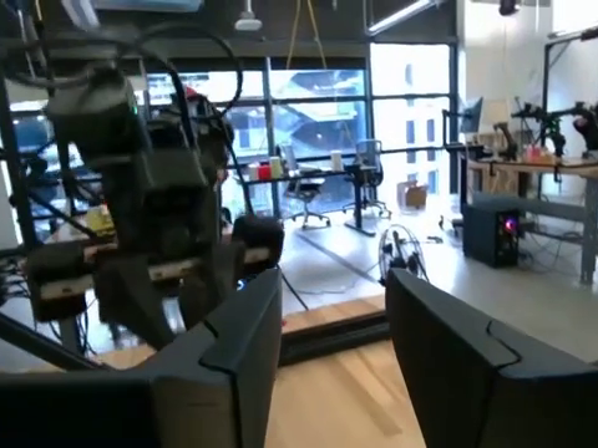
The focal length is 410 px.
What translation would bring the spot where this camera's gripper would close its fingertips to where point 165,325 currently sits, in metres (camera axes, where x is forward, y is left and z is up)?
(0.149, 0.097, -0.046)

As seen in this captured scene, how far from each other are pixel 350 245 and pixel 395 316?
421.3cm

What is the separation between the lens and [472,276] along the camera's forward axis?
3.180 m

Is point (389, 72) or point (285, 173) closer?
point (285, 173)

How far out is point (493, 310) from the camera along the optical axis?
258.5 centimetres

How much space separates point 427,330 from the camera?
0.257 feet

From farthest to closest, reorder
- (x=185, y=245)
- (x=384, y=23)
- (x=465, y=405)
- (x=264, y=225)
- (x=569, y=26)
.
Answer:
(x=384, y=23) → (x=569, y=26) → (x=264, y=225) → (x=185, y=245) → (x=465, y=405)

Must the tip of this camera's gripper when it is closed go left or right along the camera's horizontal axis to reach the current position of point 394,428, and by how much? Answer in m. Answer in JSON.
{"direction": "right", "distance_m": 0.104}

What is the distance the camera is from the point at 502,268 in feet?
10.841

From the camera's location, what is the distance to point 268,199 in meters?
4.600

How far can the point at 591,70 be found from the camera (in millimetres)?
3831

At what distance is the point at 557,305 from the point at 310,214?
9.340ft

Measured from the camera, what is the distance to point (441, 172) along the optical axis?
16.360 feet

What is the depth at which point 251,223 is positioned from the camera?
327mm

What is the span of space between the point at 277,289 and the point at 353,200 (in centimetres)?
495.7

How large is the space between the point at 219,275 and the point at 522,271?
135.19 inches

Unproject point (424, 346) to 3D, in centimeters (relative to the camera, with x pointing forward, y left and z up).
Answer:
(8.0, -2.5, -2.4)

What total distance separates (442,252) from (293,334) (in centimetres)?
341.0

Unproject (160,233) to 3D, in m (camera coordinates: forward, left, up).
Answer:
(0.298, 0.101, -0.007)

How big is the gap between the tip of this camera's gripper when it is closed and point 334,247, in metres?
4.180

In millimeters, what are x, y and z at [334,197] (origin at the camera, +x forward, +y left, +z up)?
(4945, -431, 327)

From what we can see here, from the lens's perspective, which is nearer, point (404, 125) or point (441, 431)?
point (441, 431)

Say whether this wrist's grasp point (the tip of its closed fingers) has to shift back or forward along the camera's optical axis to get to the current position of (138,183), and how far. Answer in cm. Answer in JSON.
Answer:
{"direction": "forward", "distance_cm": 16.6}

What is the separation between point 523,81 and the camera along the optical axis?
170.59 inches

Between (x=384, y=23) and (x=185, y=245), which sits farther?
(x=384, y=23)

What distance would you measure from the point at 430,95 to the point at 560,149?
2.149 m

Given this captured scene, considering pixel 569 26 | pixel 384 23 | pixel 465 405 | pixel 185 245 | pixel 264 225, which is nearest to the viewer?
pixel 465 405
